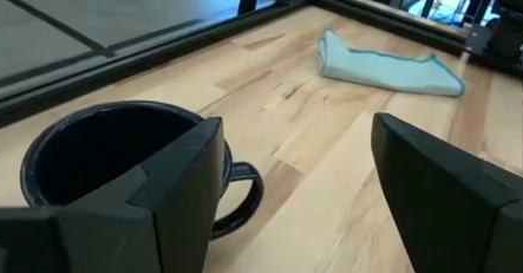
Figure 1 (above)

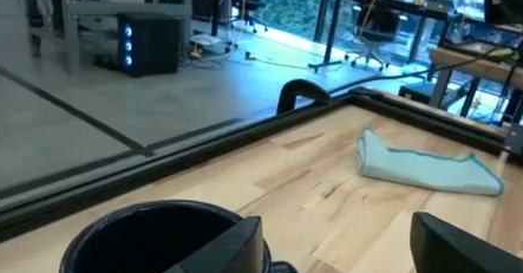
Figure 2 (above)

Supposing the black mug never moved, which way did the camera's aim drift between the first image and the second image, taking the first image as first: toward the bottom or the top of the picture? The top.
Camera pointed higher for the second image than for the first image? Yes.
